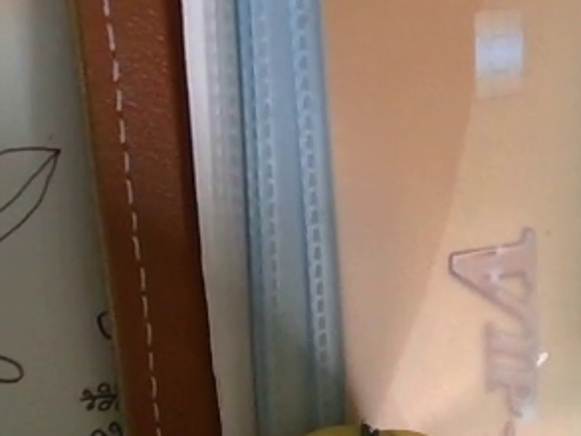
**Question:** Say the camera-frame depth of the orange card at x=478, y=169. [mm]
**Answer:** 96 mm

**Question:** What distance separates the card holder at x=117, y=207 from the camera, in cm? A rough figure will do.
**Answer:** 8 cm

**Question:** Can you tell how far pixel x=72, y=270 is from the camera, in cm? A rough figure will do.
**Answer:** 8 cm

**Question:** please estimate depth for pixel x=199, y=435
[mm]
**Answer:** 88 mm

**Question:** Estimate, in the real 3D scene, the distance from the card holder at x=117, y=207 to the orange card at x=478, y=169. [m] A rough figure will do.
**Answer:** 0.04 m

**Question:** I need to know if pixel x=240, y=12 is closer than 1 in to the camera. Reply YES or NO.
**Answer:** NO

